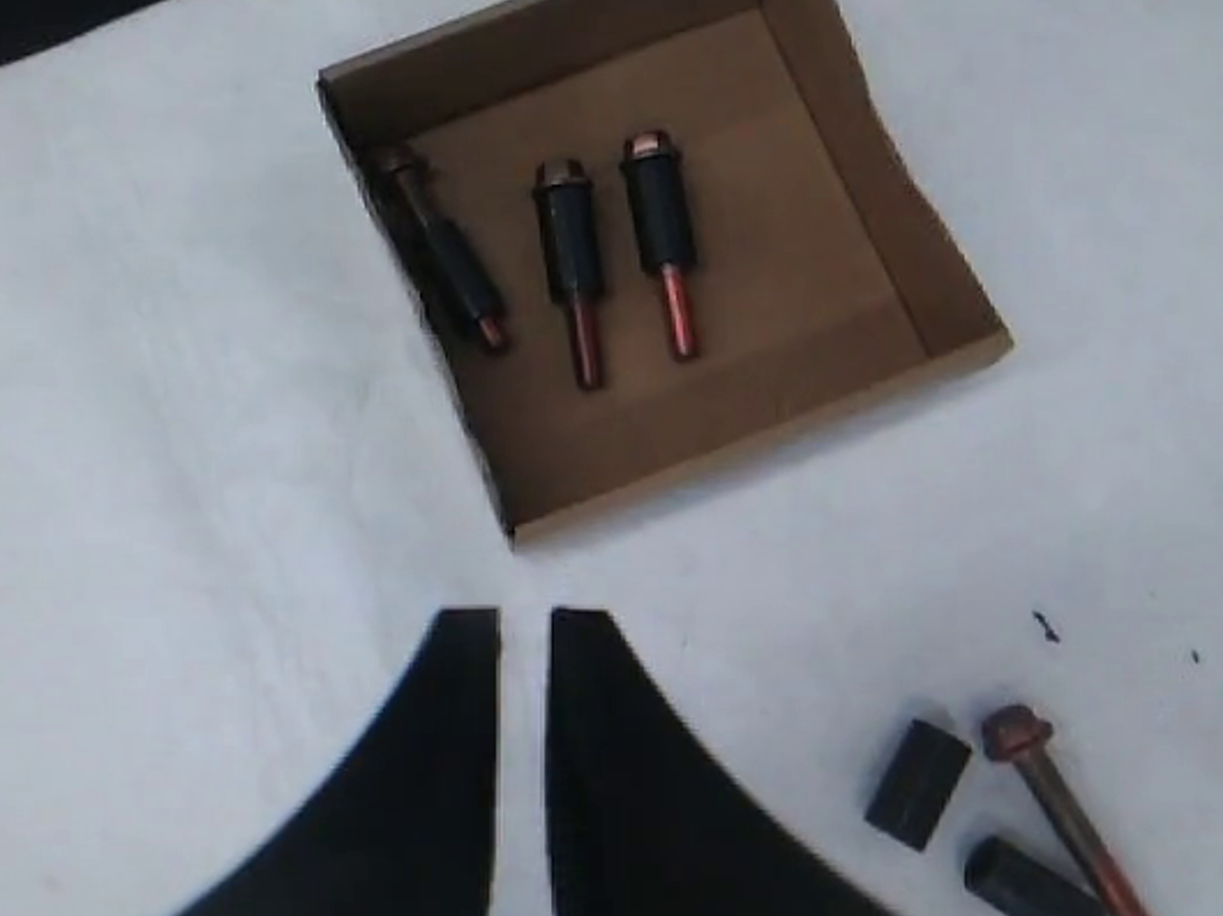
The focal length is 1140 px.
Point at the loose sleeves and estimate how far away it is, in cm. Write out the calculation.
Pixel: (917, 783)
Opposite edges: (891, 836), (944, 730)
Size in the image = sqrt((944 - 891)^2 + (836 - 730)^2) = 119 px
Real size: about 3.2 cm
Distance from the camera = focal length * real size / size in the image = 1140 * 3.2 / 119 = 30.7 cm
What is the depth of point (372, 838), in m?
0.075
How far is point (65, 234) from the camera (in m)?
0.366
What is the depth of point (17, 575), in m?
0.344
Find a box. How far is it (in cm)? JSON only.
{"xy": [746, 451], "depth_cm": 31.7}
